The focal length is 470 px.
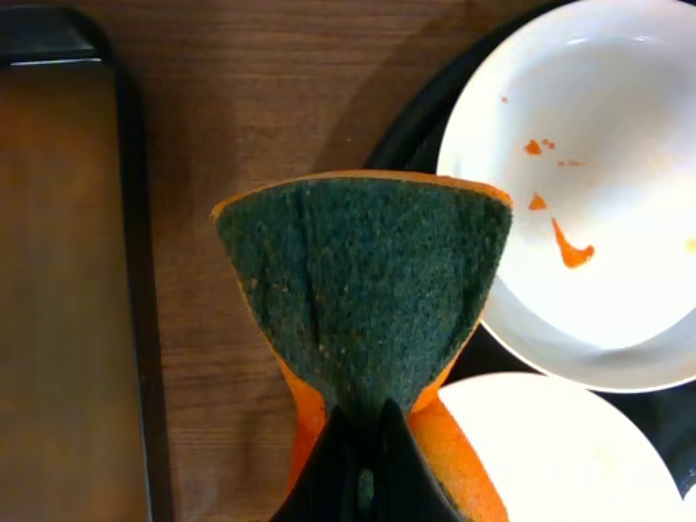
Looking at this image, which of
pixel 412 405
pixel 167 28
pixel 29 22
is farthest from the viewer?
pixel 167 28

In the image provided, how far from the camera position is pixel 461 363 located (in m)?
0.24

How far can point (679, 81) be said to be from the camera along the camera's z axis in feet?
0.75

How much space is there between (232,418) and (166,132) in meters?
0.15

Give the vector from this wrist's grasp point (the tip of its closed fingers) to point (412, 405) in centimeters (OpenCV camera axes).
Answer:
(0.9, -0.6, -0.6)

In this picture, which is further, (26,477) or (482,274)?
(26,477)

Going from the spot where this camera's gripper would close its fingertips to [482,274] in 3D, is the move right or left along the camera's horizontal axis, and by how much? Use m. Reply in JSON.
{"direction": "right", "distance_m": 0.023}

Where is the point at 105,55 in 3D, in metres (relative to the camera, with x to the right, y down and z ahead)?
(-0.118, -0.100, 0.235)

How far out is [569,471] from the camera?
0.23 metres

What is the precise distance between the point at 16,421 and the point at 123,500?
6.5cm

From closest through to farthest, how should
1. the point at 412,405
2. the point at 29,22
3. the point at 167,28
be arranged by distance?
the point at 412,405 < the point at 29,22 < the point at 167,28

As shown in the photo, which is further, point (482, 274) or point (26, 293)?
point (26, 293)

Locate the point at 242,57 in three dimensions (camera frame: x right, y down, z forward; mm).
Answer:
(-53, -103, 240)

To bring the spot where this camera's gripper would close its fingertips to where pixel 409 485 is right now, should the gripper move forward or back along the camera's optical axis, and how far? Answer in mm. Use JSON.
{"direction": "back", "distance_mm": 31}

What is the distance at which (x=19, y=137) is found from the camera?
0.775ft

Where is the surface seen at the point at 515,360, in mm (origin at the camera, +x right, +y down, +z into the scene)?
(86, 51, 237)

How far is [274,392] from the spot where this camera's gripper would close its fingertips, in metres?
0.15

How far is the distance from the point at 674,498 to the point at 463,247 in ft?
0.76

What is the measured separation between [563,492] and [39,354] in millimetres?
269

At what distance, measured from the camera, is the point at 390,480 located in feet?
0.21

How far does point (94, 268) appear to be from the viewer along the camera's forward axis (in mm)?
237

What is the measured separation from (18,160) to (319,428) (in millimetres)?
228

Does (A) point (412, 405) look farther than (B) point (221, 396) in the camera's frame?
No

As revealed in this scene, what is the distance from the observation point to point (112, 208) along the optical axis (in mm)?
236

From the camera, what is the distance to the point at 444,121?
0.763 feet

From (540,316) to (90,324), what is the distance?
0.731ft

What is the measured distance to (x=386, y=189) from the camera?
0.09 m
